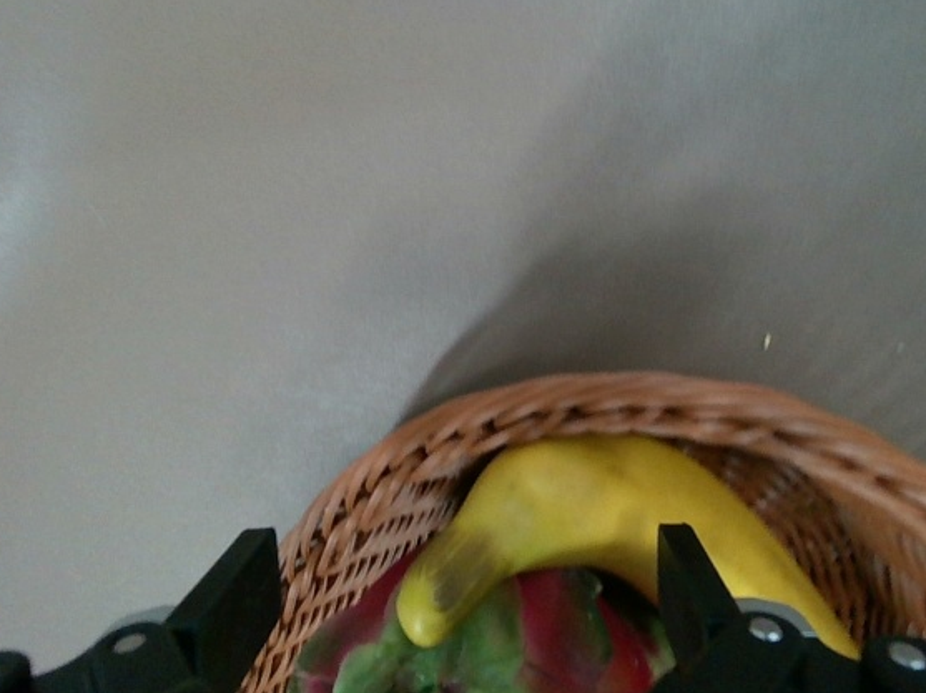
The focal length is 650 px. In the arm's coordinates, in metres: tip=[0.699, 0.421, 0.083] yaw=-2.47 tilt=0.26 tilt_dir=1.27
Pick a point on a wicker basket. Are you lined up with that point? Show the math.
Wicker basket: pixel (524, 407)
Going straight down, the gripper lands at: (473, 525)
Gap right in the image ≈ 0.011 m
Gap up in the image ≈ 0.027 m
Image right, in the arm's axes = (cos(yaw), sin(yaw)) = (cos(-2.47), sin(-2.47)) = (-0.783, -0.622)
Image up, in the arm's axes = (-sin(yaw), cos(yaw)) = (0.622, -0.783)
Move = gap right × image right + gap up × image up = 0.011 × (-0.783, -0.622) + 0.027 × (0.622, -0.783) = (0.008, -0.028) m
Target = tip + move = (0.699, 0.421) + (0.008, -0.028) = (0.707, 0.393) m
Distance to move = √(0.008² + (-0.028)²) = 0.029 m
Lined up (within 0.02 m)? 0.029 ≥ 0.02, so no
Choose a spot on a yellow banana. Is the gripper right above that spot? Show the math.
Yellow banana: pixel (622, 507)
Going straight down, the gripper lands at: (473, 525)
Gap right in the image ≈ 0.038 m
Gap up in the image ≈ -0.002 m
Image right, in the arm's axes = (cos(yaw), sin(yaw)) = (cos(-2.47), sin(-2.47)) = (-0.783, -0.622)
Image up, in the arm's axes = (-sin(yaw), cos(yaw)) = (0.622, -0.783)
Move = gap right × image right + gap up × image up = 0.038 × (-0.783, -0.622) + (-0.002) × (0.622, -0.783) = (-0.031, -0.022) m
Target = tip + move = (0.699, 0.421) + (-0.031, -0.022) = (0.668, 0.399) m
Distance to move = √((-0.031)² + (-0.022)²) = 0.038 m
Lined up (within 0.02 m)? 0.038 ≥ 0.02, so no
